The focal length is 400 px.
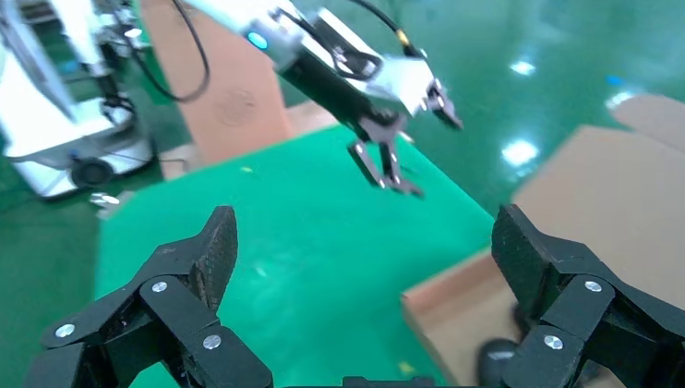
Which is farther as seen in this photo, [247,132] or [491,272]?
[247,132]

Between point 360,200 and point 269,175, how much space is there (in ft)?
0.54

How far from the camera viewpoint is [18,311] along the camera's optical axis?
111.2 centimetres

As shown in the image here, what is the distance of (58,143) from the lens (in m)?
1.38

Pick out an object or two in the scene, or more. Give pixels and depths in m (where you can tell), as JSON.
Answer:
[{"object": "mouse", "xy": [498, 358]}, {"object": "cardboard panel", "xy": [224, 74], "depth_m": 1.153}, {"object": "box", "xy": [594, 212], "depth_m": 0.374}]

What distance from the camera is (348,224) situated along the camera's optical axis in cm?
59.0

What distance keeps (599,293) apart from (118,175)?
1.71 metres

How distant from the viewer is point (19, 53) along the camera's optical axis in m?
1.24

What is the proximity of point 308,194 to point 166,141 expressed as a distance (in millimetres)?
1212

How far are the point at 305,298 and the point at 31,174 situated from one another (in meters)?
1.38

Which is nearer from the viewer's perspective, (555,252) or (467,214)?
(555,252)

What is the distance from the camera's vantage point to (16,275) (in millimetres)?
1207

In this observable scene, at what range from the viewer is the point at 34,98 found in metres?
1.31

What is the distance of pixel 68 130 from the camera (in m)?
1.41

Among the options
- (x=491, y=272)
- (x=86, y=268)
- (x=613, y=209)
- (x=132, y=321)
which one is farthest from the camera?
(x=86, y=268)

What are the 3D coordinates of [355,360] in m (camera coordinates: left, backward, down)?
(-0.015, -0.449, 0.187)

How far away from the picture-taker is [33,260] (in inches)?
49.42

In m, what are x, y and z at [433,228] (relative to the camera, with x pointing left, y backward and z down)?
(-0.131, -0.580, 0.050)
